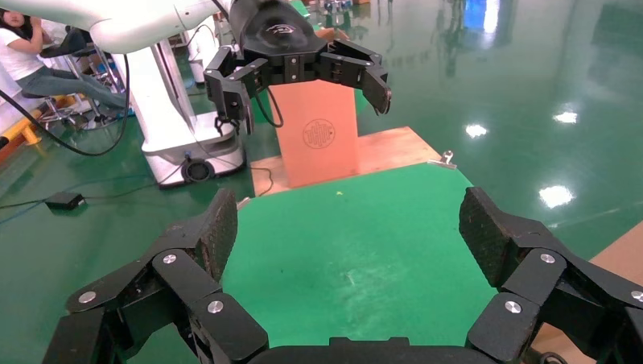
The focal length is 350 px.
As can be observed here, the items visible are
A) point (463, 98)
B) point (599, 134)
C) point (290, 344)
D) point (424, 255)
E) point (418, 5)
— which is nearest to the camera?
point (290, 344)

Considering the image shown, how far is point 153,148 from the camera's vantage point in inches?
75.33

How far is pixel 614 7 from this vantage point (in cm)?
326.5

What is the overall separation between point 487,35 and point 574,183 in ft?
6.718

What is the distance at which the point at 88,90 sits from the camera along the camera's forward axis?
2.923 metres

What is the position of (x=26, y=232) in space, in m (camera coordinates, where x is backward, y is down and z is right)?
(-1.943, 0.277, -1.625)

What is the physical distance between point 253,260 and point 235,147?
1.474 meters

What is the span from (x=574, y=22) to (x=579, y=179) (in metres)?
2.414

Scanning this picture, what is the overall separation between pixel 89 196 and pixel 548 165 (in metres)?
2.517

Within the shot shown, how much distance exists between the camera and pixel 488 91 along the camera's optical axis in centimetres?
214.6

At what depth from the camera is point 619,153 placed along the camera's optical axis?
155.8cm

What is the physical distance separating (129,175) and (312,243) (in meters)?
2.035

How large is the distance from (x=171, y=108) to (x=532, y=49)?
8.596 ft

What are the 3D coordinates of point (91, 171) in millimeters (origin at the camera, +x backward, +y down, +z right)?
(-2402, -69, -1567)

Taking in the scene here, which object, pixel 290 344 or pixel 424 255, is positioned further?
pixel 424 255

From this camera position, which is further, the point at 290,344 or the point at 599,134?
the point at 599,134

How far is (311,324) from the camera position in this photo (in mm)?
565

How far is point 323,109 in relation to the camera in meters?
1.314

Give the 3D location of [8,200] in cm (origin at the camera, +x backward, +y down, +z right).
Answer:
(-222.3, 11.4, -196.7)

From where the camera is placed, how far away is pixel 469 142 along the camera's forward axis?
5.684 ft

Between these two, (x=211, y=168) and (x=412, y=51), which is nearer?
(x=211, y=168)

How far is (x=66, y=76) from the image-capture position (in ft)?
9.372

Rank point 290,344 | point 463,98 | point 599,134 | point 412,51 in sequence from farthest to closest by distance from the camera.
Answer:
point 412,51 → point 463,98 → point 599,134 → point 290,344
